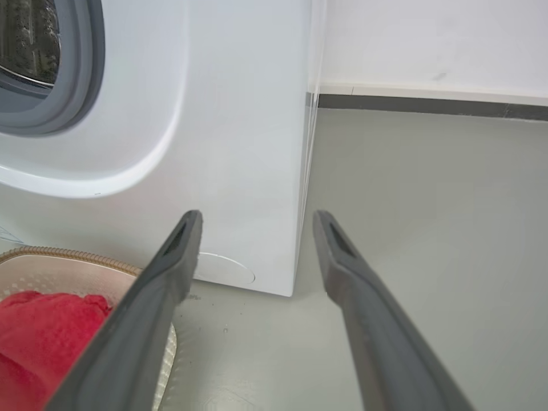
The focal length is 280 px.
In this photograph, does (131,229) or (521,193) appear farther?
(521,193)

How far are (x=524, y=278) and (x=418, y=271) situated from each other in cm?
17.7

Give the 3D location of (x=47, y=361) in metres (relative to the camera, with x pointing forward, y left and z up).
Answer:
(0.323, 0.287, -0.199)

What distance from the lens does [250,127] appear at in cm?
20.4

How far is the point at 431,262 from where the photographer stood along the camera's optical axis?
1.698ft

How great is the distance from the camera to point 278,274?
1.303ft

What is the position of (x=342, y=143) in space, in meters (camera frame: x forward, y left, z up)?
(0.736, -0.175, 0.161)

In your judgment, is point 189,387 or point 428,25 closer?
point 189,387

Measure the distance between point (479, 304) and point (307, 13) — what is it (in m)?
0.521

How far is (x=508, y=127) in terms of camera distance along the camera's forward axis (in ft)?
2.435

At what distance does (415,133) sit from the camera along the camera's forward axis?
745mm

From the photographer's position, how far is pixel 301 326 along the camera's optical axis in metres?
0.454

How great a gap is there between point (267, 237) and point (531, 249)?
1.705 feet

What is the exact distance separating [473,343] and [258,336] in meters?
0.325

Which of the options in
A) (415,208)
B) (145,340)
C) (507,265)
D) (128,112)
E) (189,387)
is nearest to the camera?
(145,340)

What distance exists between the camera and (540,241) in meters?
0.534

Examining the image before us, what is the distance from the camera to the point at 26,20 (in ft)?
1.493

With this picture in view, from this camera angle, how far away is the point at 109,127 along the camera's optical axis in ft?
0.838

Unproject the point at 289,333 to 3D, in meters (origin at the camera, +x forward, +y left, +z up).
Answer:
(0.449, -0.024, -0.204)

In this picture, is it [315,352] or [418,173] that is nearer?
[315,352]

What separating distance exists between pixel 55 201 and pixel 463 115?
94.2 centimetres

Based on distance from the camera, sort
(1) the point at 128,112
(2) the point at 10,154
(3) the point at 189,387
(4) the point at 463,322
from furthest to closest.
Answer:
(4) the point at 463,322 → (3) the point at 189,387 → (2) the point at 10,154 → (1) the point at 128,112

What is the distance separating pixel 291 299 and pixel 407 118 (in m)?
0.608
